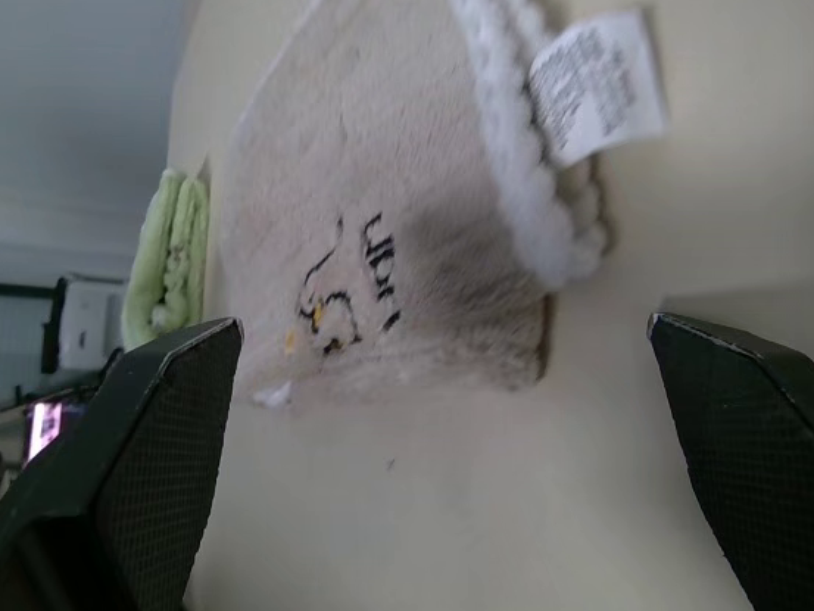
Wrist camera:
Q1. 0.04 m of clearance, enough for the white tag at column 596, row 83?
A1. Yes.

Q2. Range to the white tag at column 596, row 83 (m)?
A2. 0.107 m.

